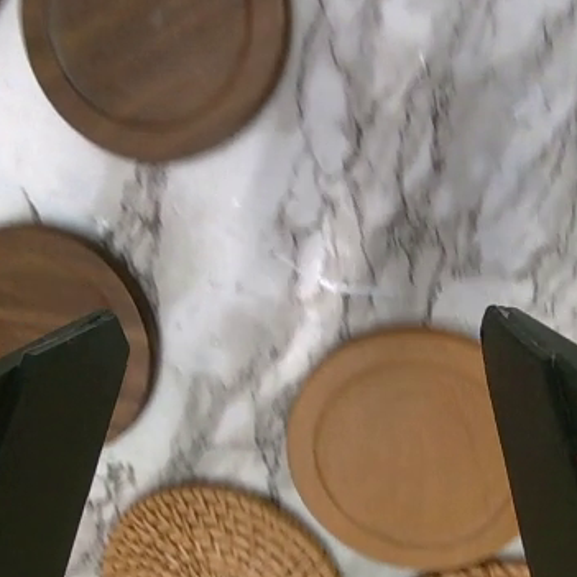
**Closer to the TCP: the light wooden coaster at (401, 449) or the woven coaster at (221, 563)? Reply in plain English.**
Of the light wooden coaster at (401, 449) and the woven coaster at (221, 563), the one closer to the gripper's fingertips is the light wooden coaster.

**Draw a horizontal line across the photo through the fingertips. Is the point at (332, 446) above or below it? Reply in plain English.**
In the photo, the point at (332, 446) is below the fingertips.

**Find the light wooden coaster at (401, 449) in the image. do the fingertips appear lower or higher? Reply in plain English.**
In the image, the fingertips appear higher than the light wooden coaster at (401, 449).

